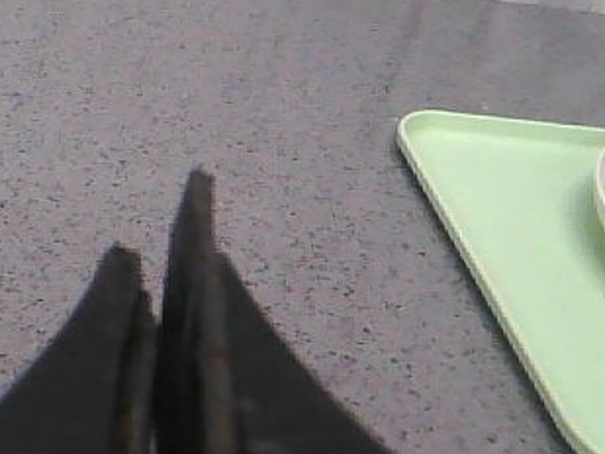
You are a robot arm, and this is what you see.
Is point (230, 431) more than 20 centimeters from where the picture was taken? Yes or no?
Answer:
no
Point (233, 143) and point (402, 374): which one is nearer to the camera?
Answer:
point (402, 374)
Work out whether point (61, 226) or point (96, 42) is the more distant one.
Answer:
point (96, 42)
